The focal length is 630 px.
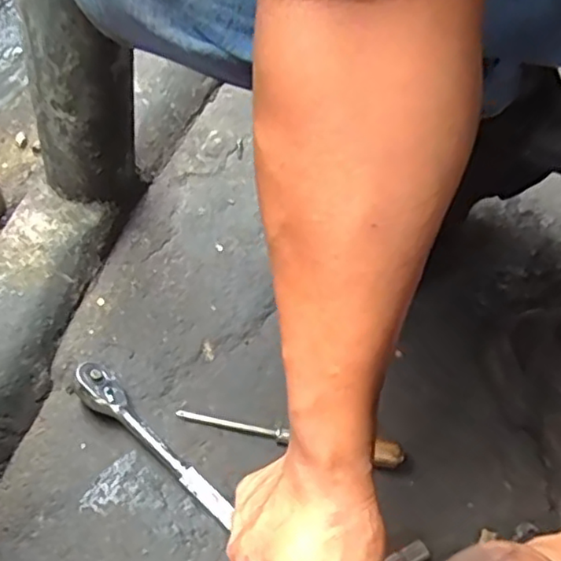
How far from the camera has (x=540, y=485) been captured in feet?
1.914

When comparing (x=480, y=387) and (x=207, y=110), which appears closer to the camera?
(x=480, y=387)

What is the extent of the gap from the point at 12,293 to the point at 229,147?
0.304 meters

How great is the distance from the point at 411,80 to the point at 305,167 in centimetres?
5.1

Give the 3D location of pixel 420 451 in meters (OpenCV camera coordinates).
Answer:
(0.121, 0.154, 0.579)

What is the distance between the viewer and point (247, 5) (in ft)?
1.103

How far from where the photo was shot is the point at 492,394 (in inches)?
23.75

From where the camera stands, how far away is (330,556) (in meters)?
0.331

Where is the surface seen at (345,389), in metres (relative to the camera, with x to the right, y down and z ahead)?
(0.031, 0.056, 0.324)

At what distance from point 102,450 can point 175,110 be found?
38.8 cm

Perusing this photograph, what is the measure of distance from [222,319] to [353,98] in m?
0.353

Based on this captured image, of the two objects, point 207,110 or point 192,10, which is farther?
point 207,110

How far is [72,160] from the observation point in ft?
1.824

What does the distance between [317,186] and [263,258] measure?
0.354 m

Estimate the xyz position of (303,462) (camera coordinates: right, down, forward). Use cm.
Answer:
(1.2, 10.0, 34.2)

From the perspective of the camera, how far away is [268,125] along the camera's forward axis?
29.6cm

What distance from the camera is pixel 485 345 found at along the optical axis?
0.621m

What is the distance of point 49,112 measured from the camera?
0.522 m

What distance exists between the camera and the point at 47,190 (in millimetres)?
607

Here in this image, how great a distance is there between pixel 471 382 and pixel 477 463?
7.3 cm

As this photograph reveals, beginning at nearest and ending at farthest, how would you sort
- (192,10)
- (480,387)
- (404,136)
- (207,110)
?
(404,136)
(192,10)
(480,387)
(207,110)

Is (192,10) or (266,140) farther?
(192,10)

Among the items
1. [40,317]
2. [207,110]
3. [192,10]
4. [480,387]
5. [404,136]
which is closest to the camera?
[404,136]
